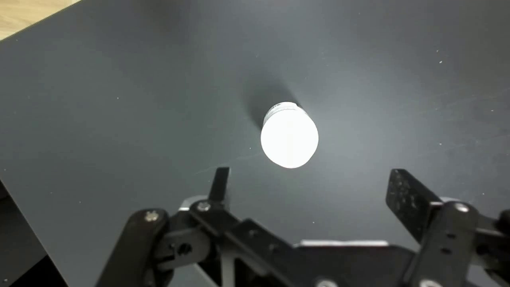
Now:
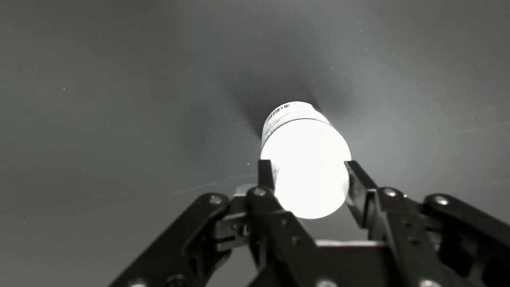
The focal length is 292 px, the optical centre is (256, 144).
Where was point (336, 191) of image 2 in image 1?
[309, 150]
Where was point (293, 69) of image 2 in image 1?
[280, 79]
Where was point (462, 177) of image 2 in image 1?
[401, 149]
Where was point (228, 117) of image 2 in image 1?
[236, 114]
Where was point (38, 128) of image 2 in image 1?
[98, 128]
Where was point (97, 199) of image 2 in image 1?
[139, 180]
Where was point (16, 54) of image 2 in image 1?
[86, 76]
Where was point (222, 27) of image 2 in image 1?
[231, 52]
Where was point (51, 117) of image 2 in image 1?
[108, 119]
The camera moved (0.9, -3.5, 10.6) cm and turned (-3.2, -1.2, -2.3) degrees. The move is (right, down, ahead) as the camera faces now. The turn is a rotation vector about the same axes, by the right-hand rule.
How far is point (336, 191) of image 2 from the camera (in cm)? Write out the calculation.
In image 1: (309, 150)
Lens distortion: small
With the camera's turn undone = (309, 150) rotated by (3.2, 1.2, 2.3) degrees = (315, 136)
Disparity in y = 136 - 191 = -55 px
Pixels from centre = 136 - 144 = -8 px
Depth = (focal length * move down - pixels from centre * move ahead) / disparity = (292 * (-3.5) - (-8) * 10.6) / (-55) = (-1022 - (-84.8)) / (-55) = -937.2 / (-55) = 17.0 cm
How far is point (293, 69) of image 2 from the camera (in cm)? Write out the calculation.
In image 1: (280, 79)
Lens distortion: small
With the camera's turn undone = (280, 79) rotated by (3.2, 1.2, 2.3) degrees = (290, 63)
Disparity in y = 63 - 69 = -6 px, too small to triangulate
Depth by eye ~ 23.8 cm
